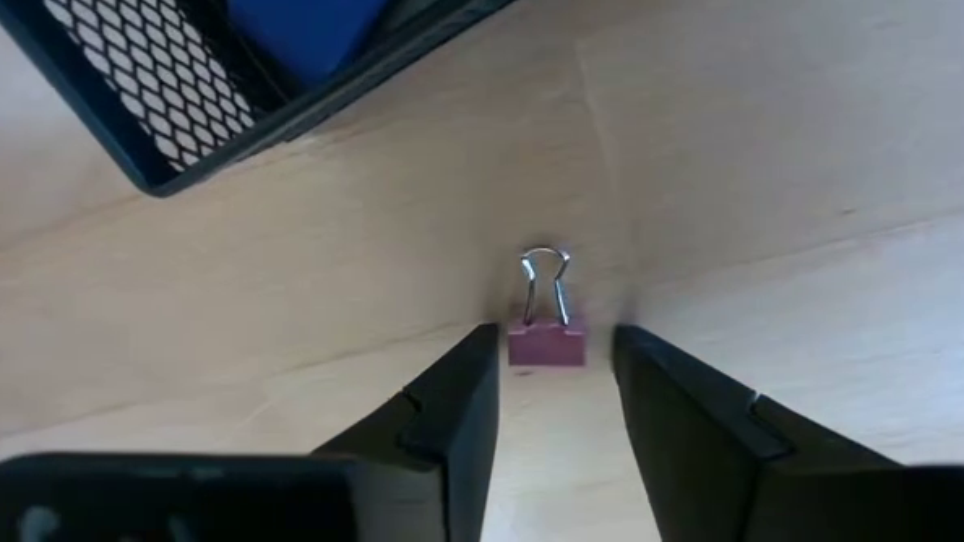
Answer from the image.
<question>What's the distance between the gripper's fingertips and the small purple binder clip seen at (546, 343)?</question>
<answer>Something like 14 millimetres.</answer>
